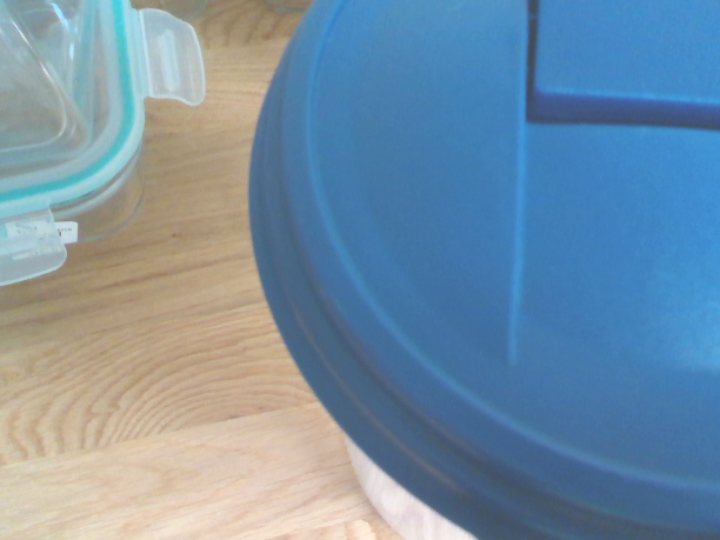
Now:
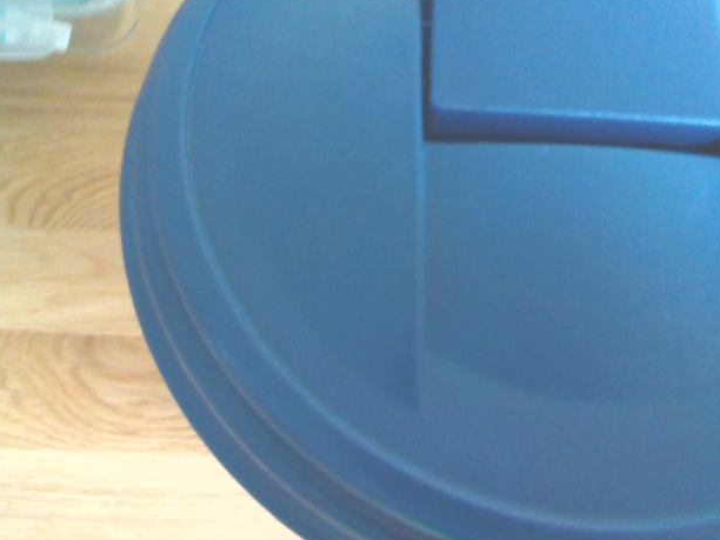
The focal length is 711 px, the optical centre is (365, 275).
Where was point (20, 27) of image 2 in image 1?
[25, 241]
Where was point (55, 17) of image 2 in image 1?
[58, 221]
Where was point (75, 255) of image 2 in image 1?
[138, 471]
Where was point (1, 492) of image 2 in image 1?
out of view
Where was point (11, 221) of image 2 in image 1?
[61, 451]
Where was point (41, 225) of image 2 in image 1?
[94, 444]
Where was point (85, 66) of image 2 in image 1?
[100, 253]
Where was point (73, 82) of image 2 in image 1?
[92, 274]
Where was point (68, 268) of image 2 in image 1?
[134, 488]
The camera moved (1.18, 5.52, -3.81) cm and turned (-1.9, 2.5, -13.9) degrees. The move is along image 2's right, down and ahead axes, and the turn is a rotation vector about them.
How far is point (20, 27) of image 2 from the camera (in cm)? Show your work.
Same point in image 1: (25, 241)
Lens distortion: small
With the camera's turn undone = (25, 241) rotated by (1.9, -2.5, 13.9) degrees = (7, 130)
Parallax in y = 130 - 27 = 103 px
Pixels from centre = 130 - 275 = -145 px
Depth = (focal length × move down - pixels from centre × move ahead) / parallax = (711 × 5.52 - (-145) × (-3.81)) / 103 = (3924.72 - 552.45) / 103 = 3372.27 / 103 = 32.7 cm
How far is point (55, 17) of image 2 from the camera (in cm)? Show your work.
Same point in image 1: (58, 221)
Lens distortion: small
With the camera's turn undone = (58, 221) rotated by (1.9, -2.5, 13.9) degrees = (45, 118)
Parallax in y = 118 - 17 = 101 px
Pixels from centre = 118 - 275 = -157 px
Depth = (focal length × move down - pixels from centre × move ahead) / parallax = (711 × 5.52 - (-157) × (-3.81)) / 101 = (3924.72 - 598.17) / 101 = 3326.55 / 101 = 32.9 cm
